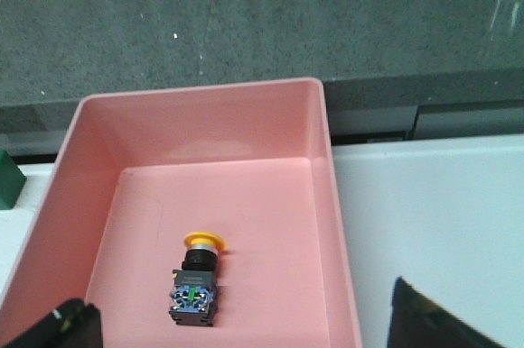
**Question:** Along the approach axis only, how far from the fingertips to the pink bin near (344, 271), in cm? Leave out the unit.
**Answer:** 15.9

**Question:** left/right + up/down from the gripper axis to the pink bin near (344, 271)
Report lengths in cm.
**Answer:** right 6.8, down 7.1

